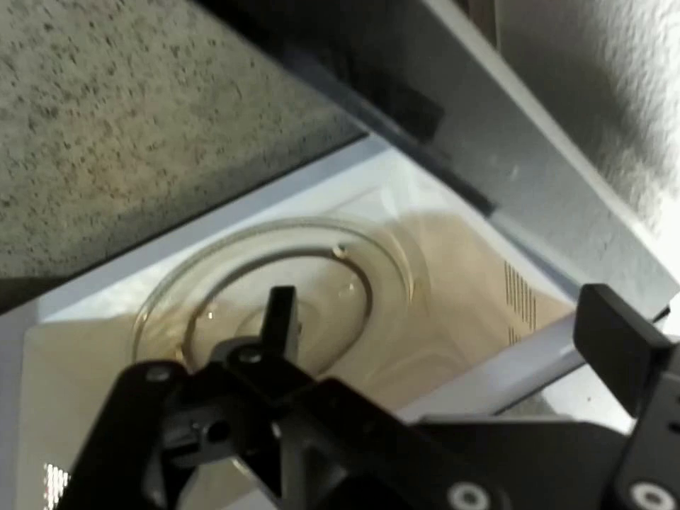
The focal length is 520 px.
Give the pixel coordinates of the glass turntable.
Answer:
(340,311)

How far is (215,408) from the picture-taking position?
0.365 ft

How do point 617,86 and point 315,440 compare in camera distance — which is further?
point 617,86

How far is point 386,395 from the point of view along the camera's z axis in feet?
1.888

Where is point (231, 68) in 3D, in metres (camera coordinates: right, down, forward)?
(-0.078, -0.136, 0.378)

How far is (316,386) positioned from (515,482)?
37 mm

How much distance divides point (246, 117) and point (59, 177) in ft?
0.467

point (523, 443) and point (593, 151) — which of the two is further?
point (593, 151)

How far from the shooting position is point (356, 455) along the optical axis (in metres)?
0.080

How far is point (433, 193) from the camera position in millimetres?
436

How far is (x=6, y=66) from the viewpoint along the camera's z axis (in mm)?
322

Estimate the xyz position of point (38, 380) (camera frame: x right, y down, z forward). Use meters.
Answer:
(-0.210, 0.087, 0.363)

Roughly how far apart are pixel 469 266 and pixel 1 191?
37.2 centimetres

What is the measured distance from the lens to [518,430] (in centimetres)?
9.5

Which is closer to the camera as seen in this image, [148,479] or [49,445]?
[148,479]

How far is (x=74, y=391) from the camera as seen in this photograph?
0.396 meters

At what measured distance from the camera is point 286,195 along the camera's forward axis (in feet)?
1.345

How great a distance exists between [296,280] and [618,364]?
0.349 meters
